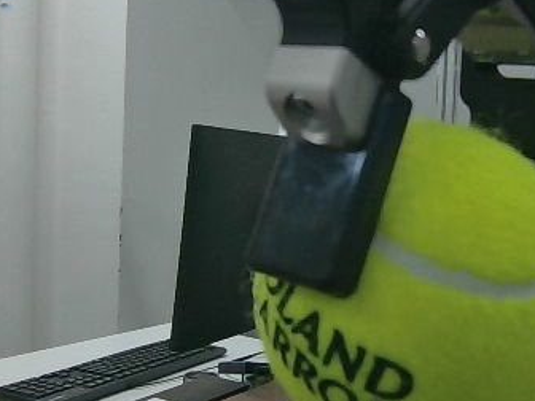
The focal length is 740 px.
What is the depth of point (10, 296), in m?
2.508
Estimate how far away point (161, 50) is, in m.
2.481
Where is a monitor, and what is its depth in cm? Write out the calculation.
Location: (230, 159)
Edge pixels: (207, 342), (238, 131)
Size in pixels = √((238 - 207)² + (342 - 131)²) = 213 px
Actual size ≈ 31.6 cm
Distance = focal length · actual size / size in pixels = 740 · 31.6 / 213 = 109.8 cm
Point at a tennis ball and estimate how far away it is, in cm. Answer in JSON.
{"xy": [452, 344], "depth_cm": 13.5}
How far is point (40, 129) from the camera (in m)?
2.542
